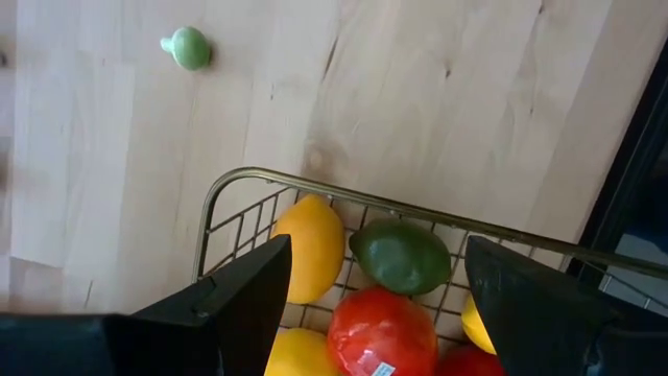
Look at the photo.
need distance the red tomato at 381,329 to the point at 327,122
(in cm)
15.6 centimetres
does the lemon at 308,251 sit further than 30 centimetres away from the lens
no
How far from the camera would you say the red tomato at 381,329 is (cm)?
23.3 centimetres
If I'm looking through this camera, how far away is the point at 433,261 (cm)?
23.4 centimetres
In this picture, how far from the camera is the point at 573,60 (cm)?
24.9 centimetres
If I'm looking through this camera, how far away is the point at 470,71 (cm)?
25.2 centimetres
